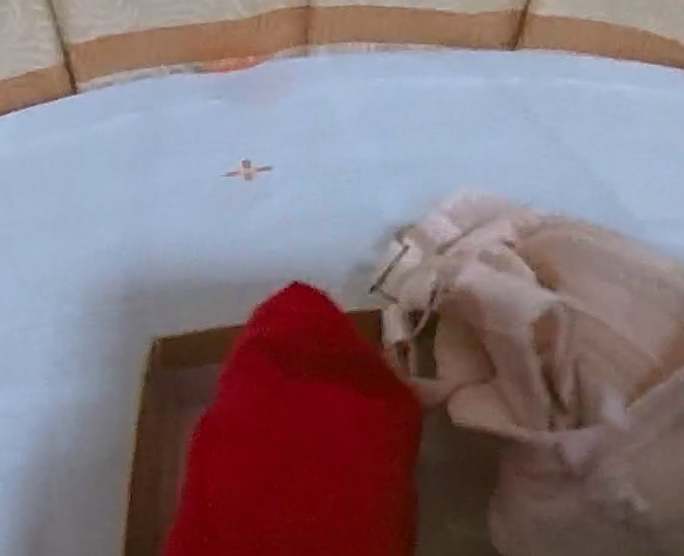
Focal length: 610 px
[request] Give me the range from the camera to the spot at pixel (620, 185). [meters] Roughly is fine. Leave out the unit.
[reply] 0.28
[request] What is the depth separation between the spot at pixel (41, 465) and the spot at pixel (90, 176), the farther of the two? [meters] Roughly is fine. Leave out the unit.
[reply] 0.13
[request] How far off is the spot at pixel (461, 298) from whoever took this picture? [meters] Roughly is fine. Leave out the unit.
[reply] 0.13
[request] Checking: how far is the spot at pixel (142, 429) from my camera right now? [meters] Roughly is fine. Leave out the unit.
[reply] 0.14
[request] Checking: how far is the spot at pixel (333, 486) from my camera right now? [meters] Roughly is fine. Leave out the unit.
[reply] 0.10
[request] What's the depth to the spot at pixel (66, 250)? [meters] Roughly is fine. Leave out the unit.
[reply] 0.24
[request] What distance separates the spot at pixel (461, 298) from the spot at pixel (90, 176)? [meters] Roughly is fine. Leave out the unit.
[reply] 0.23
